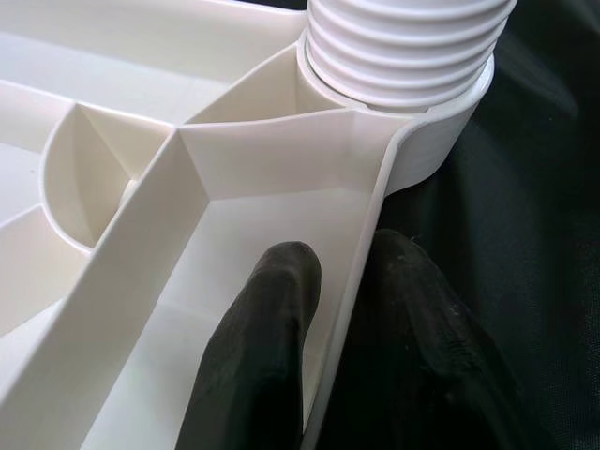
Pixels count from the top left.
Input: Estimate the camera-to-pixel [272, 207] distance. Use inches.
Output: 5.3 in
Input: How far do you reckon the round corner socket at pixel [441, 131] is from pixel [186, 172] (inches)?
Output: 3.0 in
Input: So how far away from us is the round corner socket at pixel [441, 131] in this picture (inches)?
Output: 4.2 in
